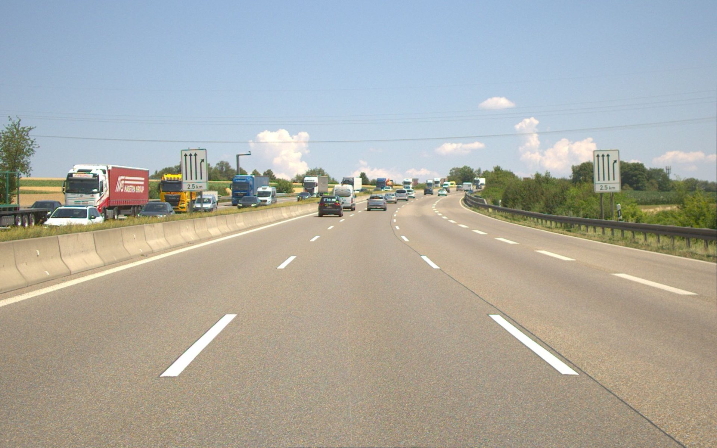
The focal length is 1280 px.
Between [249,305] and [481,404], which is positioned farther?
[249,305]

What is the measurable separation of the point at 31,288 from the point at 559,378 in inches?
520

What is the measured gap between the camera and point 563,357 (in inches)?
505

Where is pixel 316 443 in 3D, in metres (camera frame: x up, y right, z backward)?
(-1.44, -0.26, -8.28)

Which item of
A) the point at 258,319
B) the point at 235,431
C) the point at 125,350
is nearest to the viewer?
the point at 235,431

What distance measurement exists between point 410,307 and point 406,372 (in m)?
7.18

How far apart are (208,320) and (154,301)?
10.5 feet

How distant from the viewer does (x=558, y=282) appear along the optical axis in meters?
24.7

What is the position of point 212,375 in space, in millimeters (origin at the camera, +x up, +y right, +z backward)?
(-1377, -1278, -11393)

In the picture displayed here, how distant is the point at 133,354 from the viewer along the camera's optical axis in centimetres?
1285

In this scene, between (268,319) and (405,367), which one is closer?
(405,367)

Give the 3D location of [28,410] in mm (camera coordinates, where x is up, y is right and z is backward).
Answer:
(-1397, -2411, -9434)

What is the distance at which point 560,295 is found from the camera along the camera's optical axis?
21.3 metres

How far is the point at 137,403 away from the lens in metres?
9.77

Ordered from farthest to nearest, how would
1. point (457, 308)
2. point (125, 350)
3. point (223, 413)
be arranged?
point (457, 308), point (125, 350), point (223, 413)

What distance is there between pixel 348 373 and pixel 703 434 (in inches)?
151

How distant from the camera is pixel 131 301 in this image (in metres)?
19.4

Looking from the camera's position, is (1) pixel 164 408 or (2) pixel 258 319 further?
(2) pixel 258 319

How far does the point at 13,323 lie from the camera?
16.1 m

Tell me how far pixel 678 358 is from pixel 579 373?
171 centimetres

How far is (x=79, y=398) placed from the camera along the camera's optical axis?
396 inches

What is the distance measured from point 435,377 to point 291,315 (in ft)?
20.5

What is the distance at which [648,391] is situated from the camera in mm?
10616
